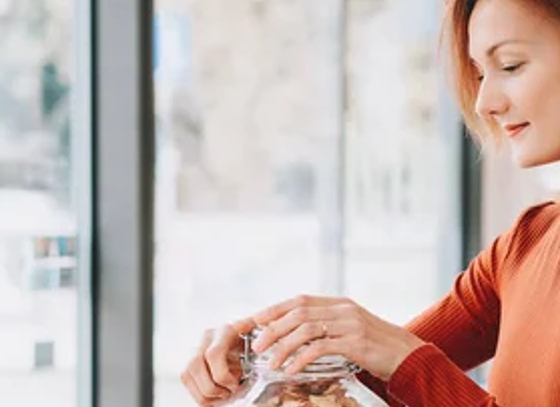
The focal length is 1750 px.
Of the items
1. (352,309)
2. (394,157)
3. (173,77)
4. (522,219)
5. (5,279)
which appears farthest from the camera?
(394,157)

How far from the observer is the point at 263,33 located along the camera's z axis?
16.1ft

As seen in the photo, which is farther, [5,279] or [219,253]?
[219,253]

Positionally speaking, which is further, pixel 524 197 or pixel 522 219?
pixel 524 197

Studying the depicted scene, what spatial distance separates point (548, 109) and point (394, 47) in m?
3.96

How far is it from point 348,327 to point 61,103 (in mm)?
2338

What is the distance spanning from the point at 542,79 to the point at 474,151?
4.41 metres

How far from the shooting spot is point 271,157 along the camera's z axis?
4.98 meters

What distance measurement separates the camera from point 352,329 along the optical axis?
1.67 m

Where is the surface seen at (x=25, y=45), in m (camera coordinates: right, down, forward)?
(-0.55, -0.34, 3.84)

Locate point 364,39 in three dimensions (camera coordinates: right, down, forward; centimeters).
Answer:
(26, -52, 552)

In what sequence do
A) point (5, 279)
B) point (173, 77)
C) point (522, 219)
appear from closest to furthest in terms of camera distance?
point (522, 219)
point (5, 279)
point (173, 77)

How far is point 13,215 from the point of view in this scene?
3.83 meters

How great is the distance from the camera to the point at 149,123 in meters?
3.83

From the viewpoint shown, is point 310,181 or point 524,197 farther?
point 524,197

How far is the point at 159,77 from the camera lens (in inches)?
176

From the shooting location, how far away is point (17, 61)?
3.82 meters

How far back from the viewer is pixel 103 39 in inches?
151

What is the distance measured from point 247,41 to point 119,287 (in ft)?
3.99

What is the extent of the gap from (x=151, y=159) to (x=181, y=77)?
752 millimetres

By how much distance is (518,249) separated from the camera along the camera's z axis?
79.6 inches

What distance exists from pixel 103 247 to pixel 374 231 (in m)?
1.97

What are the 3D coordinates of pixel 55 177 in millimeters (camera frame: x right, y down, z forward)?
(-497, -57, 3907)
